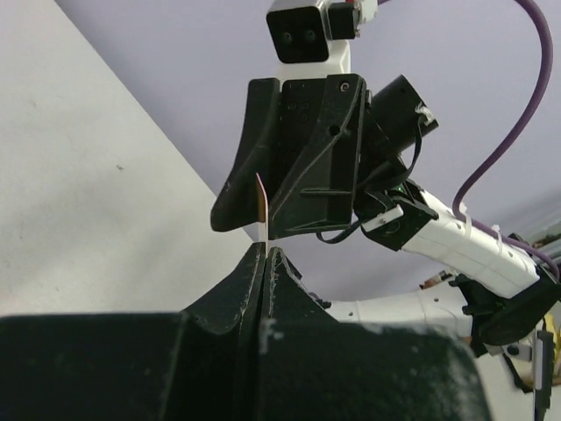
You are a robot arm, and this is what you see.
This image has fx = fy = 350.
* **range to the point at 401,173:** 31.7 centimeters
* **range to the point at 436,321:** 45.4 centimeters
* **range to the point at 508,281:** 41.1 centimeters
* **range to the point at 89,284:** 40.7 centimeters
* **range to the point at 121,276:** 44.7 centimeters
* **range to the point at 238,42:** 65.9 centimeters
